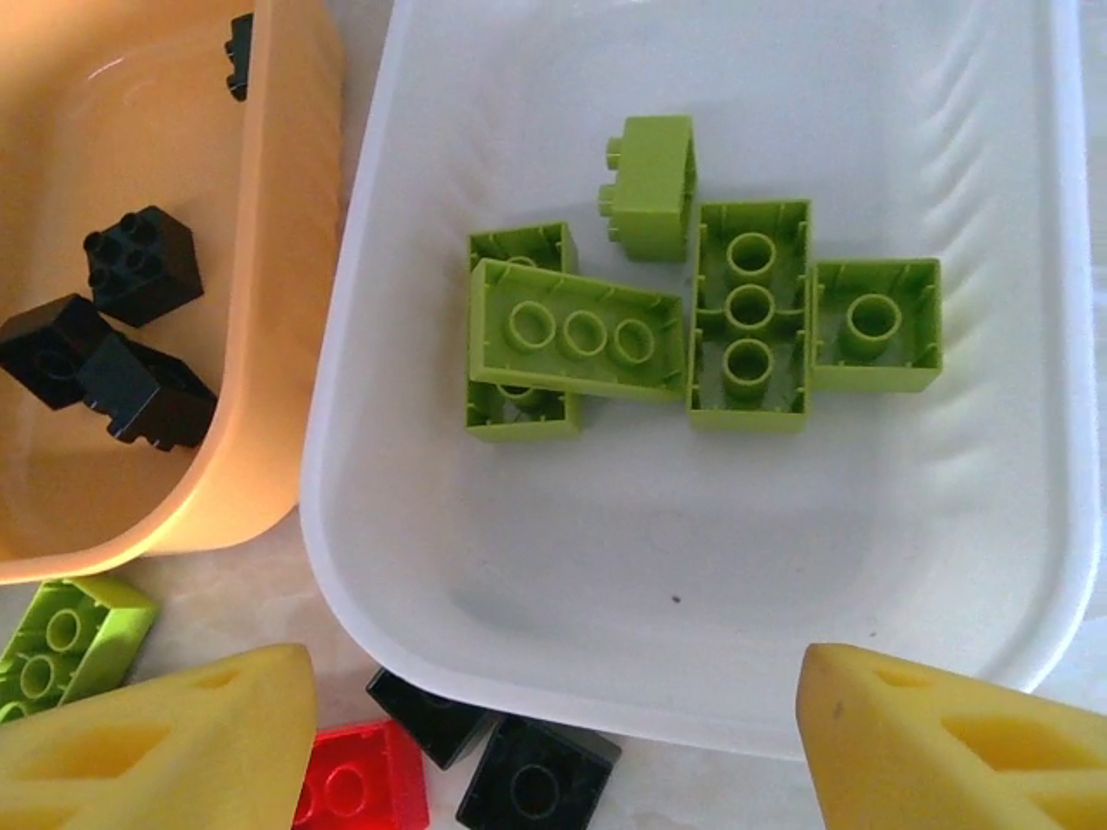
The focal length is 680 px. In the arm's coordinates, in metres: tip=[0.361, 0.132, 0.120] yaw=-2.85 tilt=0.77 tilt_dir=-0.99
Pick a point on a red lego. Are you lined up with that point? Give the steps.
Red lego: at (364, 782)
Spot straight below the gripper: (651, 647)
Gap right in the picture ~ -0.077 m
Gap up in the picture ~ -0.035 m
Picture right, in the arm's axes = (cos(yaw), sin(yaw)) = (cos(-2.85), sin(-2.85)) = (-0.958, -0.287)
Picture up, in the arm's axes = (-sin(yaw), cos(yaw)) = (0.287, -0.958)
Move = gap right * picture right + gap up * picture up = -0.077 * (-0.958, -0.287) + (-0.035) * (0.287, -0.958) = (0.064, 0.056) m
New position = tip + move = (0.361, 0.132) + (0.064, 0.056) = (0.425, 0.188) m
Distance to move = sqrt(0.064**2 + 0.056**2) = 0.085 m
Lined up (within 0.02 m)? 0.085 >= 0.02, so no
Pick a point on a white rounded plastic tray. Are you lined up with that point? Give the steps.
White rounded plastic tray: at (635, 578)
Spot straight below the gripper: (651, 647)
Gap right in the picture ~ -0.005 m
Gap up in the picture ~ 0.019 m
Picture right, in the arm's axes = (cos(yaw), sin(yaw)) = (cos(-2.85), sin(-2.85)) = (-0.958, -0.287)
Picture up, in the arm's axes = (-sin(yaw), cos(yaw)) = (0.287, -0.958)
Move = gap right * picture right + gap up * picture up = -0.005 * (-0.958, -0.287) + 0.019 * (0.287, -0.958) = (0.010, -0.017) m
New position = tip + move = (0.361, 0.132) + (0.010, -0.017) = (0.371, 0.115) m
Distance to move = sqrt(0.010**2 + (-0.017)**2) = 0.01972 m
Lined up (within 0.02 m)? 0.01972 < 0.02, so yes
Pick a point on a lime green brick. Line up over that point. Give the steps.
Lime green brick: at (647, 203)
Spot straight below the gripper: (651, 647)
Gap right in the picture ~ 0.007 m
Gap up in the picture ~ 0.121 m
Picture right, in the arm's axes = (cos(yaw), sin(yaw)) = (cos(-2.85), sin(-2.85)) = (-0.958, -0.287)
Picture up, in the arm's axes = (-sin(yaw), cos(yaw)) = (0.287, -0.958)
Move = gap right * picture right + gap up * picture up = 0.007 * (-0.958, -0.287) + 0.121 * (0.287, -0.958) = (0.028, -0.118) m
New position = tip + move = (0.361, 0.132) + (0.028, -0.118) = (0.389, 0.014) m
Distance to move = sqrt(0.028**2 + (-0.118)**2) = 0.121 m
Lined up already (within 0.02 m)? 0.121 >= 0.02, so no
